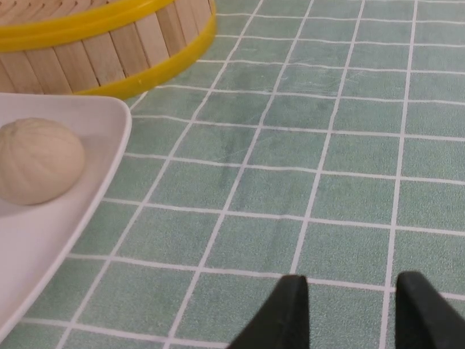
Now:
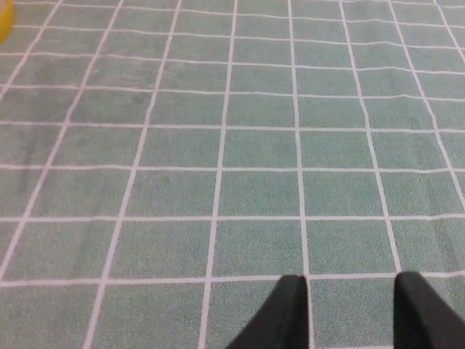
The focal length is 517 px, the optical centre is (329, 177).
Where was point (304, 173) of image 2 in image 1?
out of view
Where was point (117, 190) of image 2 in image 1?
[303, 192]
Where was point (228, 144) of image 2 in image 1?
[406, 153]
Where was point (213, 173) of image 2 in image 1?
[392, 181]
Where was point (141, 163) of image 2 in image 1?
[325, 167]
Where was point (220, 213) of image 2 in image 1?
[398, 223]
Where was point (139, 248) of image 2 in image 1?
[322, 250]
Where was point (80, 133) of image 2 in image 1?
[272, 136]
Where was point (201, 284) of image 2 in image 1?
[381, 293]
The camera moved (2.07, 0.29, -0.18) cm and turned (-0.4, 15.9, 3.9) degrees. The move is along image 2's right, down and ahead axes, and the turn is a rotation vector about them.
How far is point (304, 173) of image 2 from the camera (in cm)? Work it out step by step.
In image 1: out of view, so can't triangulate
Depth by eye ≈ 31.5 cm
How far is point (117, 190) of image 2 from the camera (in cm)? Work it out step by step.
In image 1: (303, 192)
Lens distortion: small
Without the rotation = (303, 192) rotated by (0.4, -15.9, -3.9) degrees = (154, 196)
Parallax in x = 154 - 117 = 37 px
Pixels from centre = 154 - 329 = -175 px
Depth = (focal length · move right - pixels from centre · move ahead) / parallax = (517 · 2.07 - (-175) · (-0.18)) / 37 = (1070.19 - 31.5) / 37 = 1038.69 / 37 = 28.1 cm
